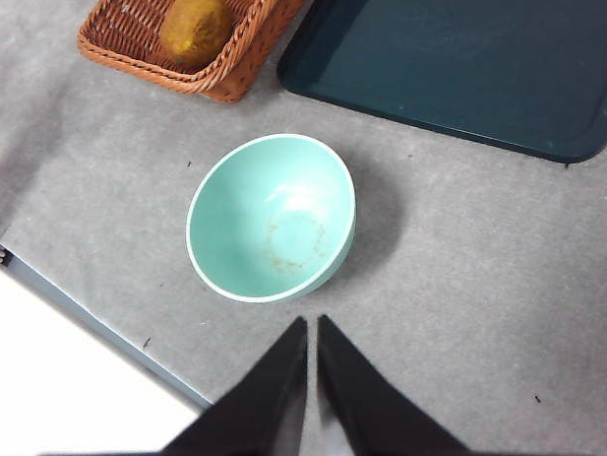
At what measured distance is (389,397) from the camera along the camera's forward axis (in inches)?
3.15

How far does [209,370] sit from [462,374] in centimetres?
17.6

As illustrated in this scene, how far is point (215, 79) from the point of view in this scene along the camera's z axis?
0.352 m

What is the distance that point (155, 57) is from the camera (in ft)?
1.532

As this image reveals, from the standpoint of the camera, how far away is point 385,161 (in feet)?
1.122

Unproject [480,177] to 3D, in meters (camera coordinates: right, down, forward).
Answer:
(0.125, -0.035, 0.311)

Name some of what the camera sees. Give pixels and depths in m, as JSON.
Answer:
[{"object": "yellowish fruit", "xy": [196, 28], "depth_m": 0.404}]

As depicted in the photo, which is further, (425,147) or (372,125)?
(372,125)

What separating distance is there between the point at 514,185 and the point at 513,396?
13.6 cm

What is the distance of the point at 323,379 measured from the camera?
0.338 ft

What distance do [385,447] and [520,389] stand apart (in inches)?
9.07

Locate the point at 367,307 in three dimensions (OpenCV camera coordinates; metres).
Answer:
(0.044, 0.055, 0.305)

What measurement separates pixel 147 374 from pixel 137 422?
0.108ft

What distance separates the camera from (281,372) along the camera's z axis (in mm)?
90

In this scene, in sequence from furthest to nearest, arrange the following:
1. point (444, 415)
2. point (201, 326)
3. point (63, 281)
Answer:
point (63, 281) > point (201, 326) > point (444, 415)

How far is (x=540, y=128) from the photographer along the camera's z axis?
0.305m

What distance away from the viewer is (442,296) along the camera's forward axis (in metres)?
0.290
